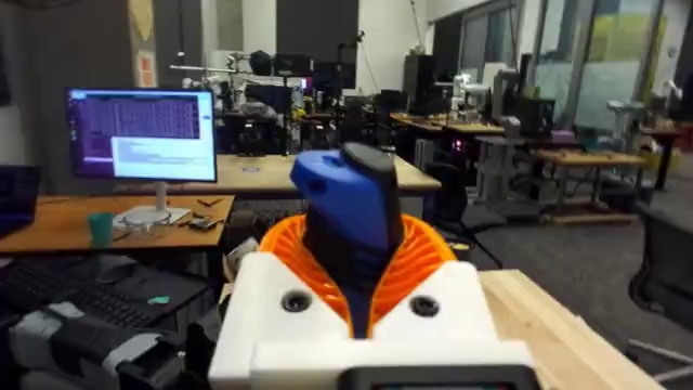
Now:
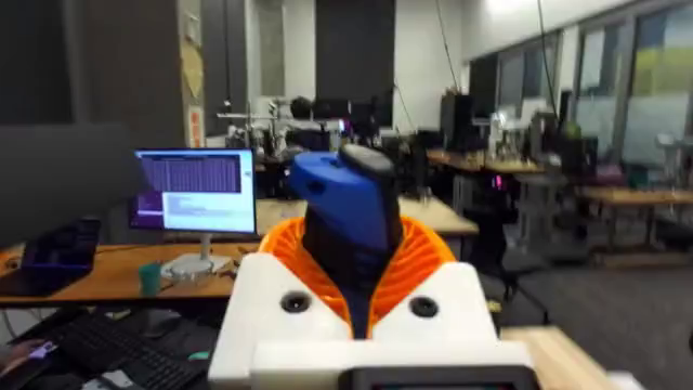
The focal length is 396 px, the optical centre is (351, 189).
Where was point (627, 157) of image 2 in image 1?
[579, 121]
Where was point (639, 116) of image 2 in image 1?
[593, 81]
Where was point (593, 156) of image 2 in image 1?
[549, 119]
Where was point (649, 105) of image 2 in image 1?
[602, 70]
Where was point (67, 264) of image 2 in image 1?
[6, 213]
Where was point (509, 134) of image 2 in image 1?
[471, 95]
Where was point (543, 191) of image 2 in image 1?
[501, 152]
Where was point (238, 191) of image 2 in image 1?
[197, 136]
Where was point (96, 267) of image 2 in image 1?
[39, 217]
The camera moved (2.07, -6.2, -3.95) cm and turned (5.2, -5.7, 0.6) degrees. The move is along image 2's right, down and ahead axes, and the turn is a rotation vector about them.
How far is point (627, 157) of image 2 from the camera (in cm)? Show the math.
Match in image 1: (579, 121)
Lens distortion: small
Without the rotation = (579, 121) rotated by (-5.2, 5.7, -0.6) degrees = (631, 152)
Parallax in y = 152 − 157 = -5 px, too small to triangulate
Depth ≈ 527.0 cm
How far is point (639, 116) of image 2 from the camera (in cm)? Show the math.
Match in image 1: (593, 81)
Lens distortion: small
Without the rotation = (593, 81) rotated by (-5.2, 5.7, -0.6) degrees = (644, 110)
Parallax in y = 110 − 116 = -6 px, too small to triangulate
Depth ≈ 516.4 cm
